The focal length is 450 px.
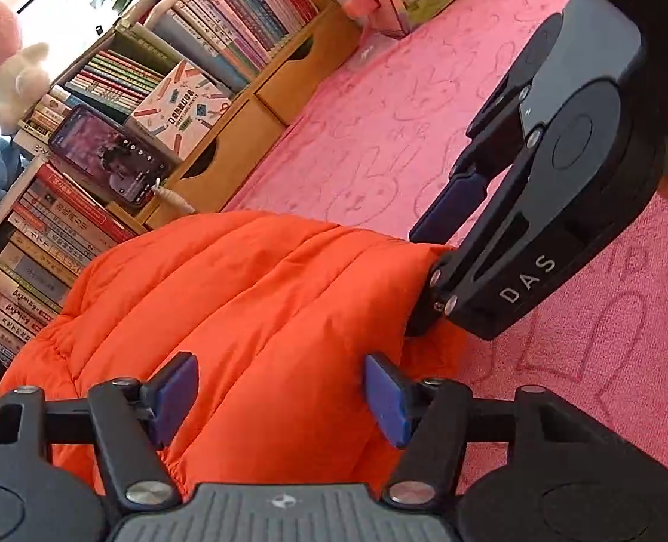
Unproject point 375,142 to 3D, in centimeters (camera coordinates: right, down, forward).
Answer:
(4.2, -12.3, 41.8)

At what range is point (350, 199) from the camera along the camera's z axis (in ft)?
1.247

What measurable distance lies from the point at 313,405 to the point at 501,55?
36.6 cm

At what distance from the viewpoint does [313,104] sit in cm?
61.2

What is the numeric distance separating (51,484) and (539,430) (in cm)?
8.7

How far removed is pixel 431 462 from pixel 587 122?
9.7 centimetres

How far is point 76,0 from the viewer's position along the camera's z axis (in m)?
0.572

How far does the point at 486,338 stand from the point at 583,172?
6.3 centimetres

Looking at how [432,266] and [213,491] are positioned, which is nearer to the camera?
[213,491]

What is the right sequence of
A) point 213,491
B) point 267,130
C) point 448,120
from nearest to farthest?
point 213,491, point 448,120, point 267,130

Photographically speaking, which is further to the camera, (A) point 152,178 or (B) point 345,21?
(B) point 345,21

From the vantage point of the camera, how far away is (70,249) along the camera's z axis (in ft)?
1.638

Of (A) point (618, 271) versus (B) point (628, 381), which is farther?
(A) point (618, 271)

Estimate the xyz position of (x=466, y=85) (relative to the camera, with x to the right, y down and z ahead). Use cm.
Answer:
(12.5, -16.7, 37.1)

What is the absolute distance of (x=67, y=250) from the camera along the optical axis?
49.7 cm

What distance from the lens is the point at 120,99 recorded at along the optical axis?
548 mm

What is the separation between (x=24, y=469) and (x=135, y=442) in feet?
0.073

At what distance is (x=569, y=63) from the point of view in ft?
0.411

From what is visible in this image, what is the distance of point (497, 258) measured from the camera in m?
0.126

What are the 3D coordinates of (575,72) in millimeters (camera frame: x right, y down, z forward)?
(80, -62, 119)

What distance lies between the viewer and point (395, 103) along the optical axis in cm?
44.3

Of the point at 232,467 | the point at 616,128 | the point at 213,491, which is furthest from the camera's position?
the point at 232,467

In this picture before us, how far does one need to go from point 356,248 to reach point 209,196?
39.9 cm
